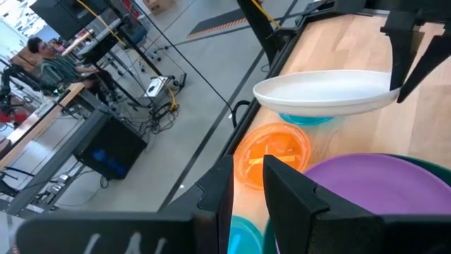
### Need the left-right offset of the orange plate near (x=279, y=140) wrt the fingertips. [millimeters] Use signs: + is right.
+96

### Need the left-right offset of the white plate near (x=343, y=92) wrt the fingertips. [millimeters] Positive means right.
+150

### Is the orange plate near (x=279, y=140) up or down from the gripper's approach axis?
down

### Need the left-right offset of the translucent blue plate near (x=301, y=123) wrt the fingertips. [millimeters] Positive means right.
+140

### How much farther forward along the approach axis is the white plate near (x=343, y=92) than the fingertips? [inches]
8.5

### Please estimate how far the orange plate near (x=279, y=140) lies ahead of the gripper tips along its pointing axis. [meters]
0.339

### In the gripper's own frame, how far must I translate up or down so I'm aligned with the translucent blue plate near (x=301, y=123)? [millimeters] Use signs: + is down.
+93

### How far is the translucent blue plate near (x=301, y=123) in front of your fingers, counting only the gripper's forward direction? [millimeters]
349

